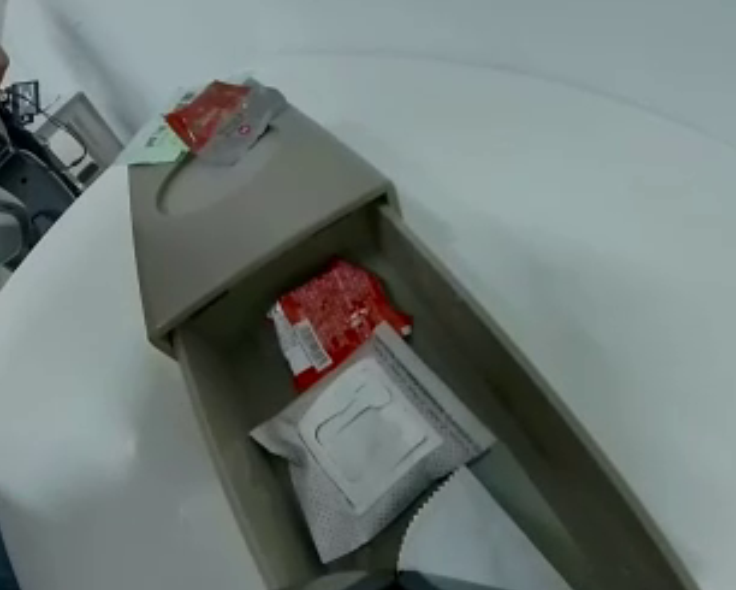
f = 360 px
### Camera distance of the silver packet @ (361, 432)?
138 mm

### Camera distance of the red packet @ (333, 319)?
175 mm

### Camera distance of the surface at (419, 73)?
371 mm

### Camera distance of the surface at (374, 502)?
123 mm

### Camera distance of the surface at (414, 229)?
230 mm

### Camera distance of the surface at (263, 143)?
209 mm

